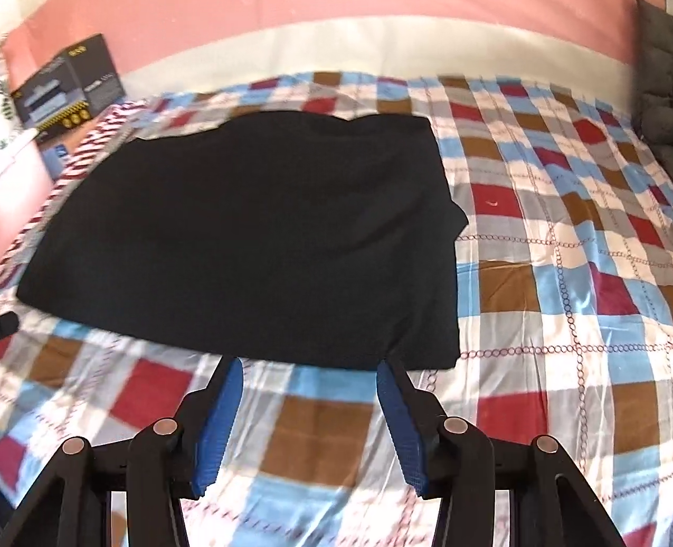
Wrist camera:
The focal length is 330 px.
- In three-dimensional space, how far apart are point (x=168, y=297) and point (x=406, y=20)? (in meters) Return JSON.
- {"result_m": 0.756}
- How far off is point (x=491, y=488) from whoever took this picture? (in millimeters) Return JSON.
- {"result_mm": 54}
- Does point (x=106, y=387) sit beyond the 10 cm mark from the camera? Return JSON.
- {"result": true}
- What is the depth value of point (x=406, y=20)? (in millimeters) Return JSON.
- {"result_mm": 577}
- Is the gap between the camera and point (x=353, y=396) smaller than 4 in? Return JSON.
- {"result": false}
